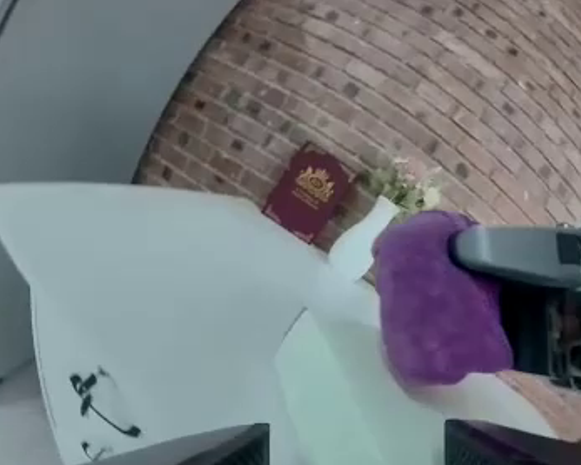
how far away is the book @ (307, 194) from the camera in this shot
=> 667 millimeters
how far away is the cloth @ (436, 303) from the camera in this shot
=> 121 millimeters
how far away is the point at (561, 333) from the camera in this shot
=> 105 millimeters
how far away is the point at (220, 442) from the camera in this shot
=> 61 millimeters
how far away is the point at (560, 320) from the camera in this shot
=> 110 millimeters
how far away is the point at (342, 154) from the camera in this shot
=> 686 millimeters
